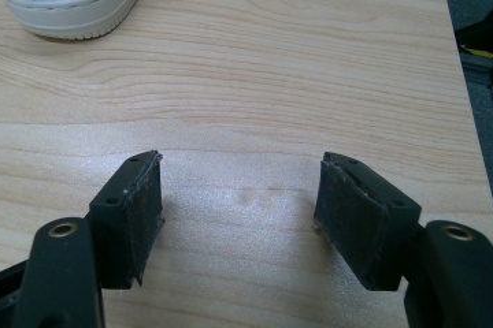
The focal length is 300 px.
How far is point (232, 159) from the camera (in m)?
0.118
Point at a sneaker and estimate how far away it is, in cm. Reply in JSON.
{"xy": [70, 17], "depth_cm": 13.7}
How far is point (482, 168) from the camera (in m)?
0.117
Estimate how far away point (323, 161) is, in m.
0.091
